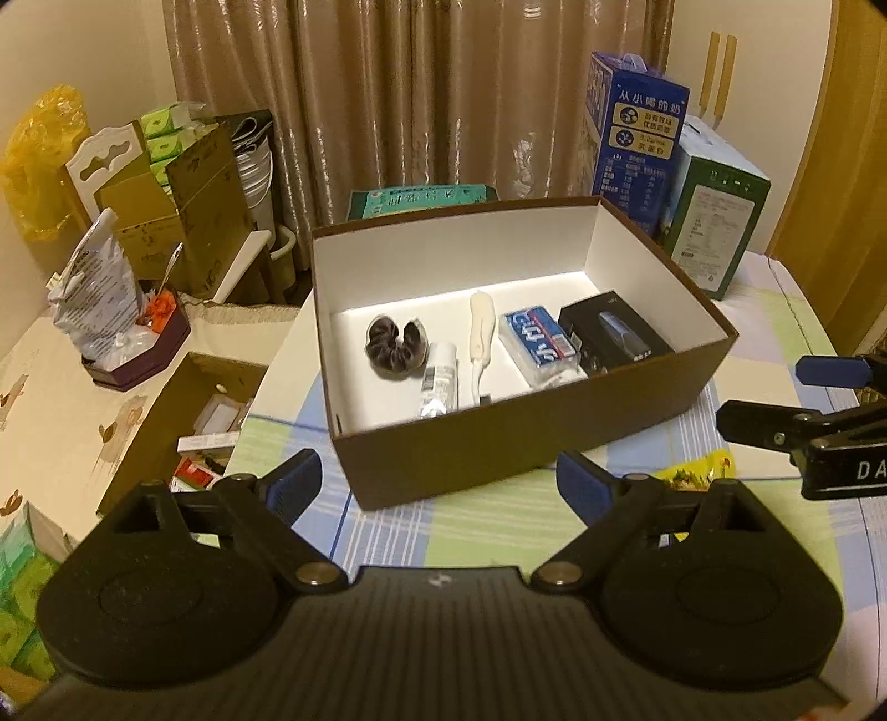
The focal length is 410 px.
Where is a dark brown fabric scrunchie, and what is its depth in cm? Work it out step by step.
Location: (393, 346)
Endpoints: (365, 344), (428, 352)
Span in pixels = sqrt((428 - 365)**2 + (352 - 344)**2) = 64 px
True span ~ 5.9 cm
Depth = focal length * true span / span in pixels = 410 * 5.9 / 64 = 37.8 cm
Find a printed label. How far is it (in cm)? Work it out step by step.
Location: (439, 384)
Endpoints: (421, 391), (454, 391)
Span in pixels = 454 - 421 = 33 px
True span ~ 3.0 cm
Depth = focal length * true span / span in pixels = 410 * 3.0 / 33 = 37.3 cm
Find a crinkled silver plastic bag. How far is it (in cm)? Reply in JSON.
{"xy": [97, 295], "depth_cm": 70.7}
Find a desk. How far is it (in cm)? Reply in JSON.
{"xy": [470, 531], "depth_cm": 30.0}
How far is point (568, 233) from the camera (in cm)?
46.3
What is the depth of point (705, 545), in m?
0.058
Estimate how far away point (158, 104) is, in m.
1.178
